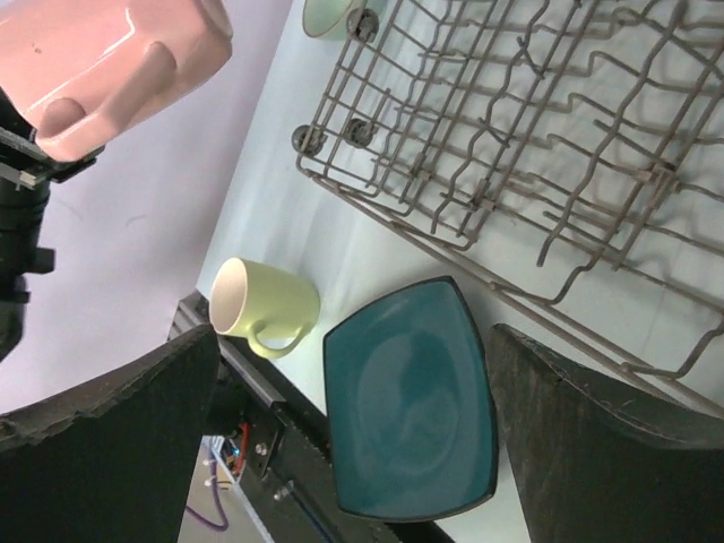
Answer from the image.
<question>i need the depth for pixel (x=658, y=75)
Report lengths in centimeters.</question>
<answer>Pixel (x=658, y=75) lies at roughly 32.7 cm from the camera.</answer>
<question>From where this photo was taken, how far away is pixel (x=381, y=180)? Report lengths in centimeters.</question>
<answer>Relative to the camera, pixel (x=381, y=180) sits at a depth of 51.4 cm.</answer>
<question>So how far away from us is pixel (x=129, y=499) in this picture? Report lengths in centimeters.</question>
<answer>The camera is separated from pixel (x=129, y=499) by 8.9 cm.</answer>
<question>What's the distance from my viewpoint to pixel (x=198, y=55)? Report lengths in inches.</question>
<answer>The camera sees pixel (x=198, y=55) at a depth of 10.1 in.</answer>
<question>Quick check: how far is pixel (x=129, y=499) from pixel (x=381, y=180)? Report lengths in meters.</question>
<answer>From pixel (x=129, y=499) to pixel (x=381, y=180) it is 0.452 m.</answer>
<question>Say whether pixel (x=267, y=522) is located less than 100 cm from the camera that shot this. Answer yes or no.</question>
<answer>yes</answer>
